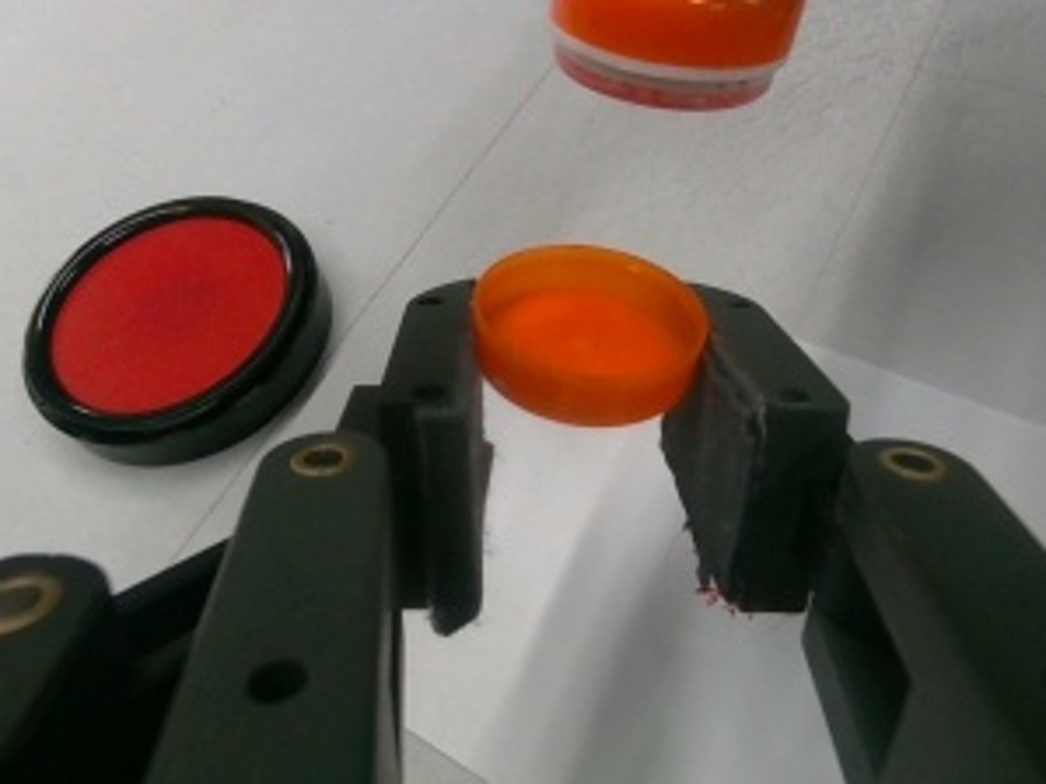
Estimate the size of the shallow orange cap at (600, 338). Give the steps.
Physical size ≈ 2.5 cm
Opposite edges: (474, 313), (697, 358)
Size in the image = √((697 − 474)² + (358 − 313)²) = 227 px
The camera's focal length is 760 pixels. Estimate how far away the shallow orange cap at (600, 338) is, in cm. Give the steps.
Depth = focal length × physical size ÷ size in the image = 760 × 2.5 ÷ 227 = 8.4 cm
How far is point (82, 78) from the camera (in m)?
0.243
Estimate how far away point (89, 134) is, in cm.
22.8
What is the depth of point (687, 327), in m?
0.083
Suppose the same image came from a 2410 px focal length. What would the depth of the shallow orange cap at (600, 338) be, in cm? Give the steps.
Depth = focal length × physical size ÷ size in the image = 2410 × 2.5 ÷ 227 = 26.5 cm
